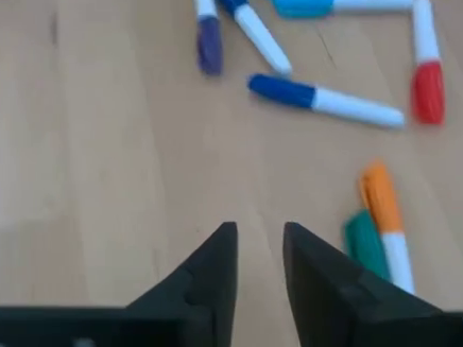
Between the orange-capped marker seen at [377, 191] and the blue marker seen at [302, 96], which would max() with key set to pixel x return, the orange-capped marker seen at [377, 191] or the blue marker seen at [302, 96]?
=> the orange-capped marker
If the image is cropped to the columns between its right edge and the blue marker seen at [302, 96]'s center, is the orange-capped marker seen at [377, 191]'s center inside the crop?
=> yes
Where would you grab the green-capped marker seen at [363, 242], its right or left side, to pull it out toward the nearest side edge of the image?
=> right
Is the statement 'the green-capped marker seen at [363, 242] is to the left of the gripper, as the camera sees it' true or false?
=> false
Reading the photo as a north-up map, which of the green-capped marker seen at [363, 242] or the blue marker seen at [302, 96] would you reach first when walking in from its southern edge?
=> the green-capped marker
